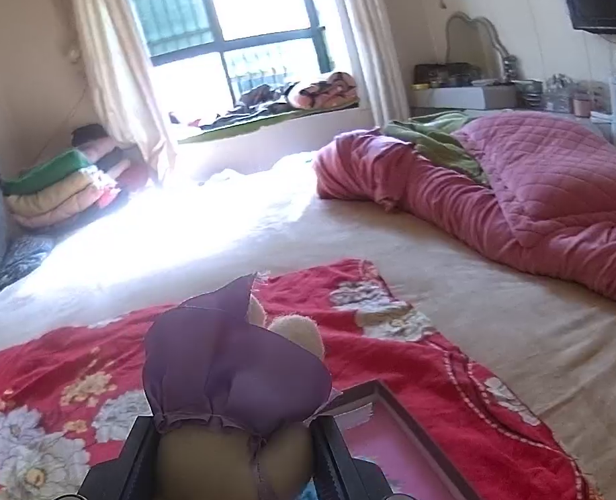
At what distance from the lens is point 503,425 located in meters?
0.356

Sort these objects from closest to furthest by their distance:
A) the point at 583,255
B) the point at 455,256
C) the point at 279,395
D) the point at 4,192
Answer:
the point at 279,395, the point at 583,255, the point at 455,256, the point at 4,192

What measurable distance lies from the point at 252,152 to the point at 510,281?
8.409 feet

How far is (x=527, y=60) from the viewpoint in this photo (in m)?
2.314

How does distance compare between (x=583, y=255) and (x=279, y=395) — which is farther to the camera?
(x=583, y=255)

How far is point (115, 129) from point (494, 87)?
249.5cm

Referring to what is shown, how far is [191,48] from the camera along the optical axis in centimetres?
328.1

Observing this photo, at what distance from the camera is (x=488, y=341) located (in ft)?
1.664

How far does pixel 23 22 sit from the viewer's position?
7.132 feet

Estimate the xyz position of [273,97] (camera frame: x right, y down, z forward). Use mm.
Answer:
(-249, -1301, 3359)

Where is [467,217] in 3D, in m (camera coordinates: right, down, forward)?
(0.324, -0.075, 0.801)

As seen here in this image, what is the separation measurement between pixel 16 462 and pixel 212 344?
528 millimetres

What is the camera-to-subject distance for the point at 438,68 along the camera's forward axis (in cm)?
307.1

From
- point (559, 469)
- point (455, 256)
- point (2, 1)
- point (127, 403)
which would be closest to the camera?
point (559, 469)

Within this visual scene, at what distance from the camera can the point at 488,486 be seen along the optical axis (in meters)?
0.303

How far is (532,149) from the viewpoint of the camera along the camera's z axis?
2.830ft

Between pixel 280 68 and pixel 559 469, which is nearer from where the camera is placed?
pixel 559 469

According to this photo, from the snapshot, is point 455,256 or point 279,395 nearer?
point 279,395

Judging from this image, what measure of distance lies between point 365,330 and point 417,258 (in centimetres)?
26.7

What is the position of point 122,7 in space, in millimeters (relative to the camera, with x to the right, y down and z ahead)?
(-1137, -1713, 2262)

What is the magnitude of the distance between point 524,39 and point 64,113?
3.157 m

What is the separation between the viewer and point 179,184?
265.5 cm

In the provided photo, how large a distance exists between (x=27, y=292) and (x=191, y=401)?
1251mm
